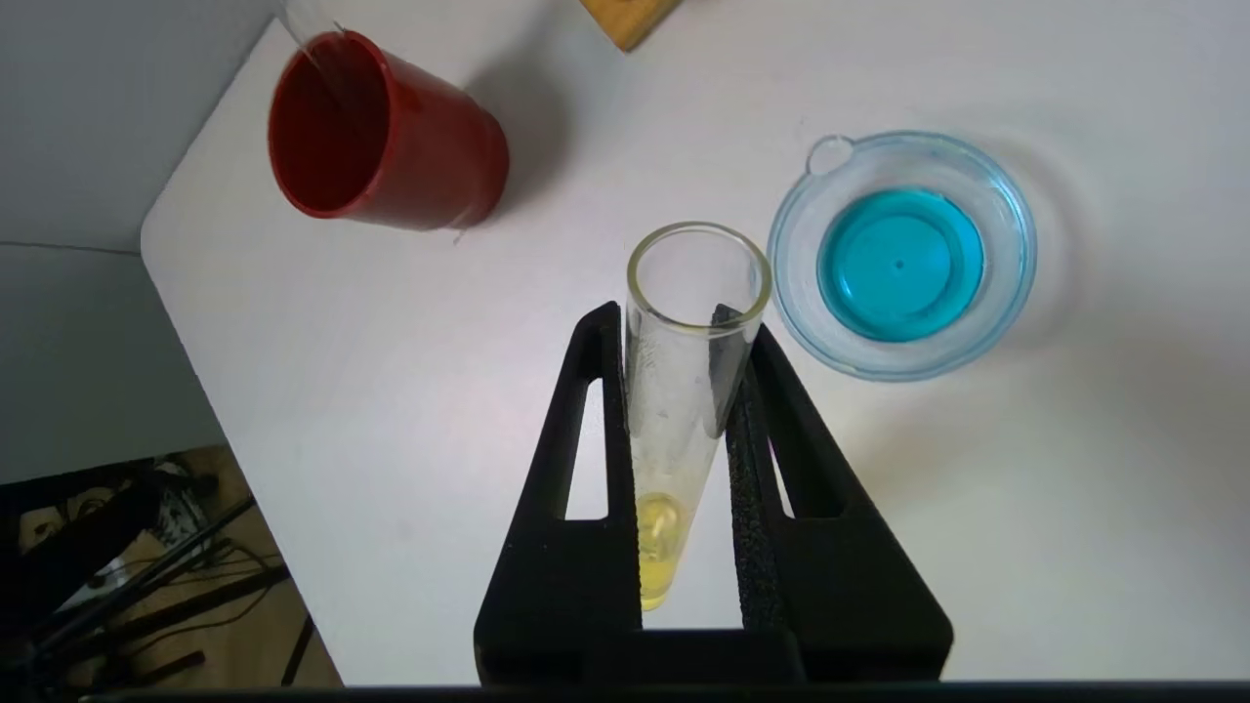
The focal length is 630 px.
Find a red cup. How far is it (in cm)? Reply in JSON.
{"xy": [388, 149], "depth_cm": 26.1}
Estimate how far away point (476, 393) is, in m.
0.36
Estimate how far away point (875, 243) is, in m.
0.26
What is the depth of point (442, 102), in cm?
29.1
